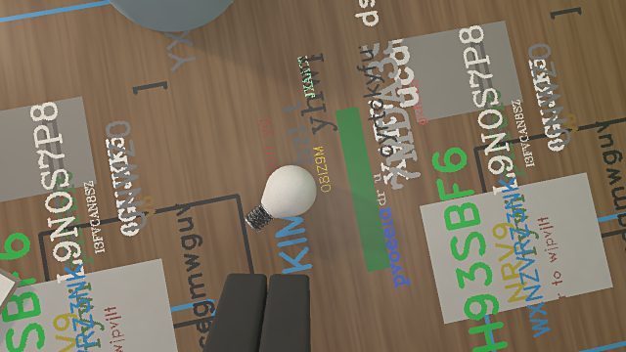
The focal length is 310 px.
From the viewpoint of this photo, point column 219, row 252 is 20 centimetres away.
From the viewpoint of this photo, the bulb near column 284, row 197 is 18 centimetres away.
From the viewpoint of this photo, point column 448, row 187 is 21 centimetres away.
